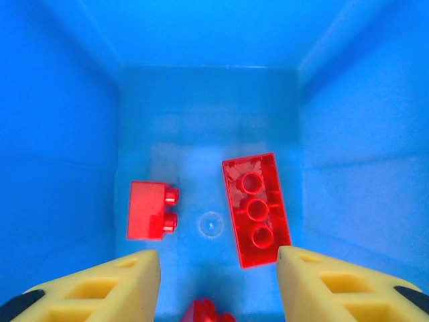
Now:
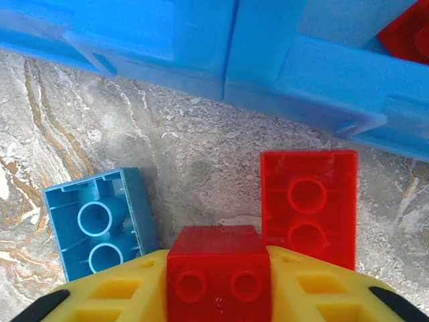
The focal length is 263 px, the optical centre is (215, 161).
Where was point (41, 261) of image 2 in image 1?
out of view
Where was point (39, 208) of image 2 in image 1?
out of view
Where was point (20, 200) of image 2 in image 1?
out of view
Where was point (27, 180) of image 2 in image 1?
out of view
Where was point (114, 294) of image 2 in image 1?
on the gripper
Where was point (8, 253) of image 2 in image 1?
out of view
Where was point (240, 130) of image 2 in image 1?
out of view
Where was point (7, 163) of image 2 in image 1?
out of view
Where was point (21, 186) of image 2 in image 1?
out of view
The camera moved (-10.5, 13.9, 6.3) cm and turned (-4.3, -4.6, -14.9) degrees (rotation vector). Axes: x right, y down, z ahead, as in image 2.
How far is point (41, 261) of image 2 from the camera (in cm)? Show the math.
Match in image 1: out of view, so can't triangulate
Depth by eye: about 11.9 cm
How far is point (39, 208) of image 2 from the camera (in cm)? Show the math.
Match in image 1: out of view, so can't triangulate
Depth by eye: about 12.0 cm
